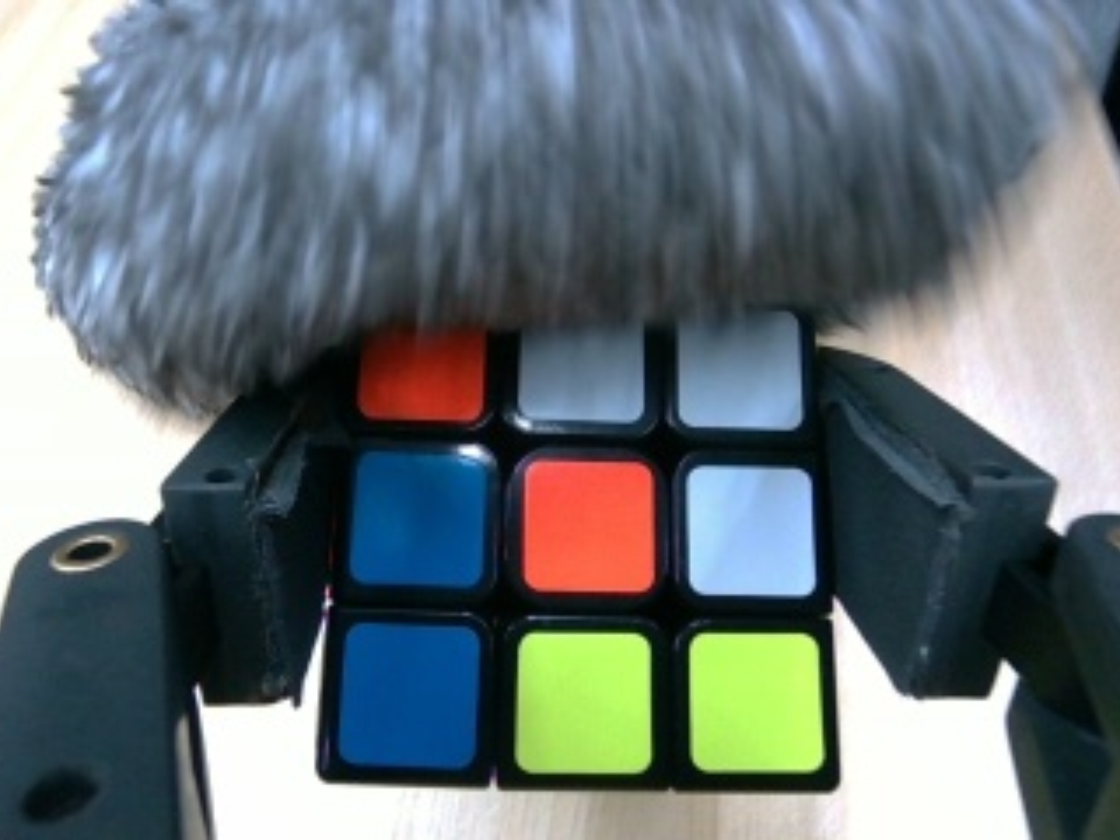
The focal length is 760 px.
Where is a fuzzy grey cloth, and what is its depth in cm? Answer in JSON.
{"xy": [348, 166], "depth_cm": 8.3}
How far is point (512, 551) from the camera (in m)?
0.089
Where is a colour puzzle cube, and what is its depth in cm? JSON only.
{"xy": [579, 624], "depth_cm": 8.6}
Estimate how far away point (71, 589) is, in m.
0.065
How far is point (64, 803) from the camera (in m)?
0.049
